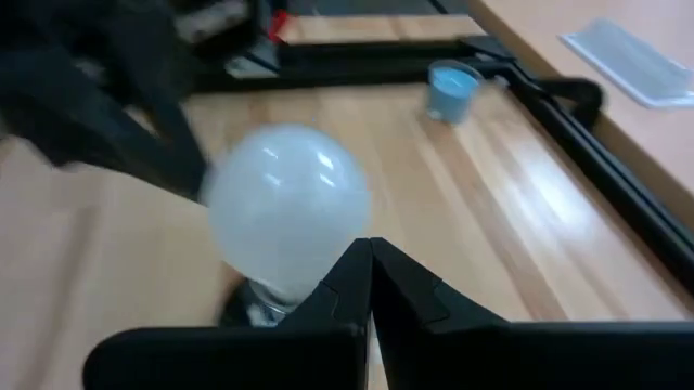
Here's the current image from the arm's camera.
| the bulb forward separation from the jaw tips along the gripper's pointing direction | 0.012 m |
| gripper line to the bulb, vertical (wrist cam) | 0.014 m up |
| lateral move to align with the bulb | 0.029 m left |
